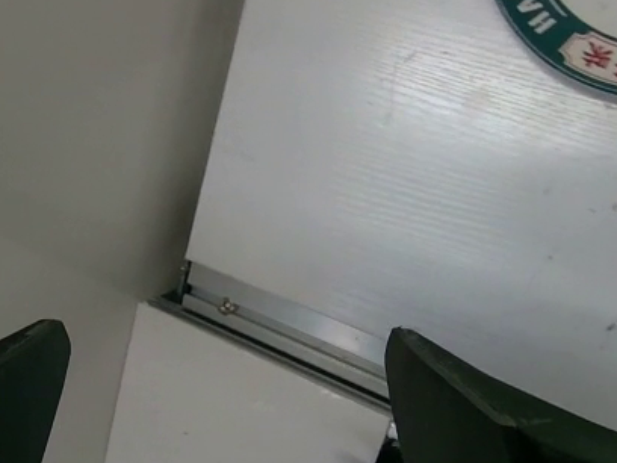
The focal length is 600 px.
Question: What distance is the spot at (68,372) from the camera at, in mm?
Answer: around 376 millimetres

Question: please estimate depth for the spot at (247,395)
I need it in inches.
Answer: around 15.8 inches

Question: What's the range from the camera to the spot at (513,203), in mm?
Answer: around 337 millimetres

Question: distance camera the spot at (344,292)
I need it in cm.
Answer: around 37.7 centimetres

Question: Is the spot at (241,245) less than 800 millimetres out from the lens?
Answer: yes

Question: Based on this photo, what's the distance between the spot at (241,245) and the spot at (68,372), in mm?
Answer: around 143 millimetres

